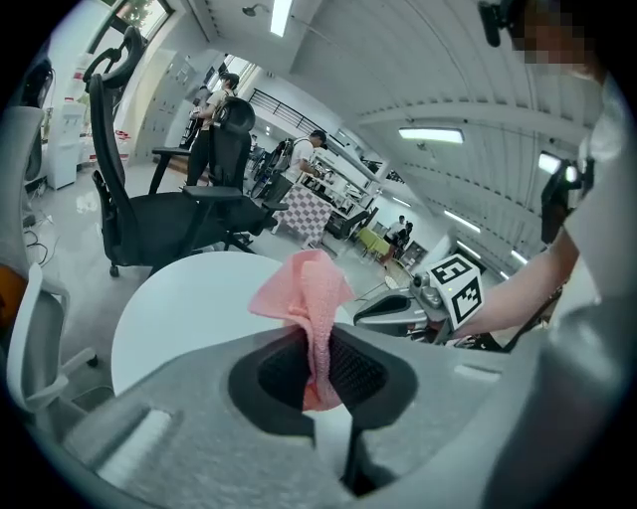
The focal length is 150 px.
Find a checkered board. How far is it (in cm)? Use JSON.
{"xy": [309, 213], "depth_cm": 189.5}
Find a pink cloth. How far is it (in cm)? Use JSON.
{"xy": [311, 299], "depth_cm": 9.4}
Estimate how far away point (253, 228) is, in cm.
102.8
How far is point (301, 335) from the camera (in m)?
0.086
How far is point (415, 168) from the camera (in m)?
3.199
